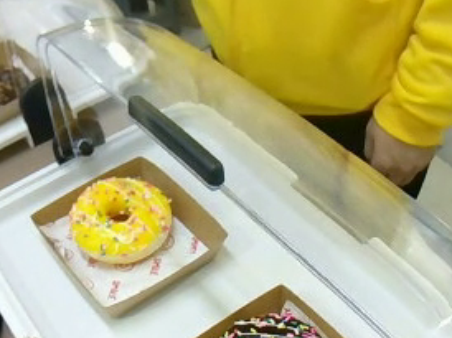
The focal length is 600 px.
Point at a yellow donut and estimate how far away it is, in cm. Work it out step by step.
Position in the image: (119, 216)
Edge pixels: (71, 220), (170, 220)
Span in pixels = 170 - 71 = 99 px
Real span ~ 9.3 cm
Distance = focal length * real span / span in pixels = 600 * 9.3 / 99 = 56.4 cm
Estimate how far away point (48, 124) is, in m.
0.65
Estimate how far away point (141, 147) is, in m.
0.66
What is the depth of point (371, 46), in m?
0.55
